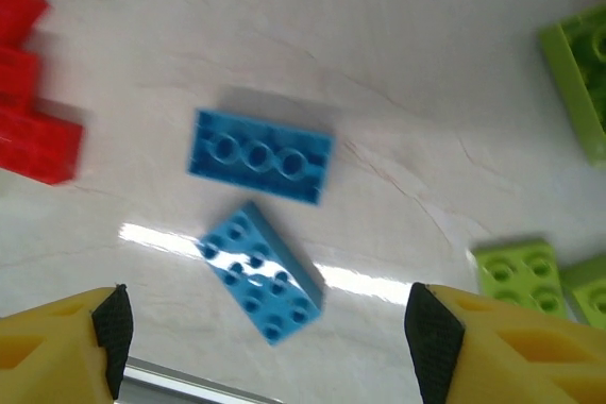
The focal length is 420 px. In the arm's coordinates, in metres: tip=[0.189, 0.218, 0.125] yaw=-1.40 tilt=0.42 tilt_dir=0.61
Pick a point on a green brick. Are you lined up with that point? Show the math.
Green brick: at (517, 273)
Spot straight below the gripper: (306, 211)
Gap right in the image ≈ 0.092 m
Gap up in the image ≈ -0.028 m
Image right, in the arm's axes = (cos(yaw), sin(yaw)) = (cos(-1.40), sin(-1.40)) = (0.170, -0.985)
Image up, in the arm's axes = (-sin(yaw), cos(yaw)) = (0.985, 0.170)
Move = gap right * image right + gap up * image up = 0.092 * (0.170, -0.985) + (-0.028) * (0.985, 0.170) = (-0.012, -0.095) m
New position = tip + move = (0.189, 0.218) + (-0.012, -0.095) = (0.177, 0.123) m
Length of the move = sqrt((-0.012)^2 + (-0.095)^2) = 0.096 m
Lined up (within 0.02 m)? 0.096 >= 0.02, so no
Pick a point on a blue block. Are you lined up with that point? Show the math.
Blue block: at (242, 151)
Spot straight below the gripper: (306, 211)
Gap right in the image ≈ -0.029 m
Gap up in the image ≈ 0.026 m
Image right, in the arm's axes = (cos(yaw), sin(yaw)) = (cos(-1.40), sin(-1.40)) = (0.170, -0.985)
Image up, in the arm's axes = (-sin(yaw), cos(yaw)) = (0.985, 0.170)
Move = gap right * image right + gap up * image up = -0.029 * (0.170, -0.985) + 0.026 * (0.985, 0.170) = (0.021, 0.033) m
New position = tip + move = (0.189, 0.218) + (0.021, 0.033) = (0.210, 0.251) m
Length of the move = sqrt(0.021^2 + 0.033^2) = 0.039 m
Lined up (within 0.02 m)? 0.039 >= 0.02, so no
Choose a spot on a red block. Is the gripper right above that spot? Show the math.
Red block: at (0, 0)
Spot straight below the gripper: (306, 211)
Gap right in the image ≈ -0.155 m
Gap up in the image ≈ 0.105 m
Image right, in the arm's axes = (cos(yaw), sin(yaw)) = (cos(-1.40), sin(-1.40)) = (0.170, -0.985)
Image up, in the arm's axes = (-sin(yaw), cos(yaw)) = (0.985, 0.170)
Move = gap right * image right + gap up * image up = -0.155 * (0.170, -0.985) + 0.105 * (0.985, 0.170) = (0.077, 0.171) m
New position = tip + move = (0.189, 0.218) + (0.077, 0.171) = (0.266, 0.389) m
Length of the move = sqrt(0.077^2 + 0.171^2) = 0.188 m
Lined up (within 0.02 m)? 0.188 >= 0.02, so no
